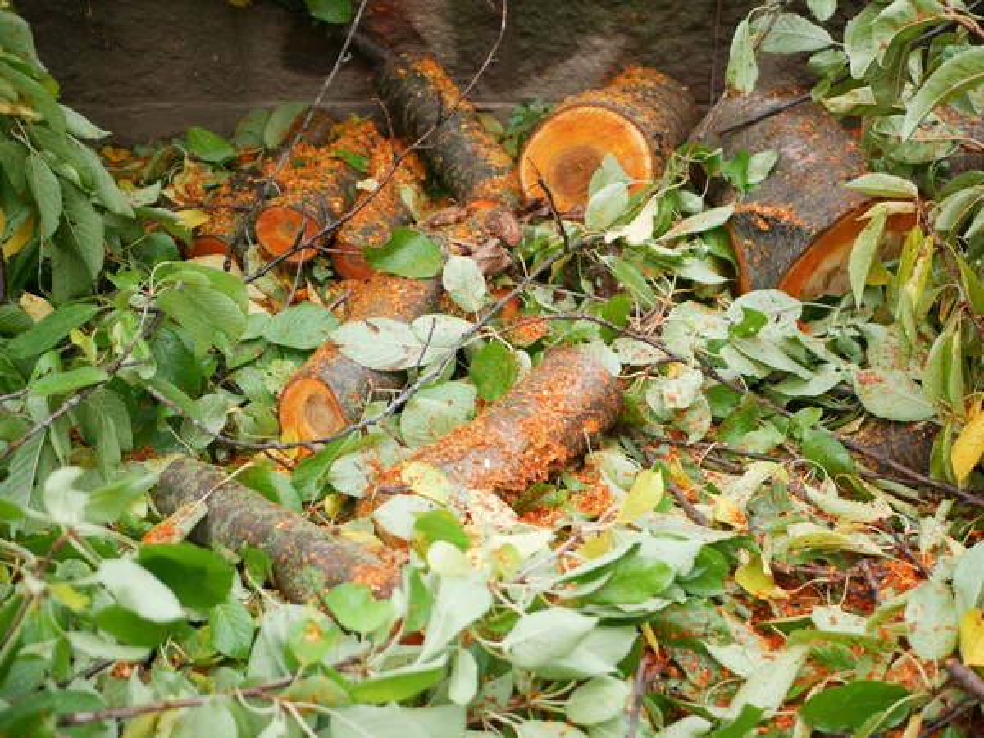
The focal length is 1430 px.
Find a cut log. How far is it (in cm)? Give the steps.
Location: (276, 533)
Edges: (161, 478), (391, 589)
Size in pixels = √((391 − 161)² + (589 − 478)²) = 255 px
Real size ≈ 23.4 cm
Distance from the camera = focal length × real size ÷ size in pixels = 1430 × 23.4 ÷ 255 = 131.2 cm
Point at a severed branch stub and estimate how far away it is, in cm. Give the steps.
Location: (523, 430)
Edges: (376, 505), (615, 378)
Size in pixels = √((615 − 376)² + (505 − 378)²) = 271 px
Real size ≈ 27.0 cm
Distance from the camera = focal length × real size ÷ size in pixels = 1430 × 27.0 ÷ 271 = 142.5 cm
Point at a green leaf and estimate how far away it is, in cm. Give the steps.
Location: (850, 706)
Edges: (801, 717), (907, 691)
Size in pixels = √((907 − 801)² + (717 − 691)²) = 109 px
Real size ≈ 8.8 cm
Distance from the camera = focal length × real size ÷ size in pixels = 1430 × 8.8 ÷ 109 = 115.4 cm
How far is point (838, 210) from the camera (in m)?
1.62
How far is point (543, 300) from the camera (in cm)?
167.2
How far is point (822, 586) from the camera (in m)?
1.34
